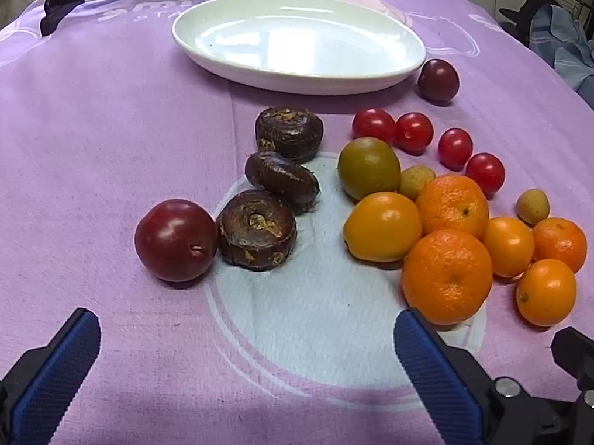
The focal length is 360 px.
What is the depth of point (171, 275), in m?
0.162
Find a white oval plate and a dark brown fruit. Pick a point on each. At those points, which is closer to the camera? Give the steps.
White oval plate: at (279, 42), depth: about 35.2 cm
Dark brown fruit: at (256, 221), depth: about 17.9 cm
Comparison: 17.9 < 35.2
Closer to the camera: dark brown fruit
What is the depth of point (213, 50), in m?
0.336
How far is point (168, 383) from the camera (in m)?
0.142
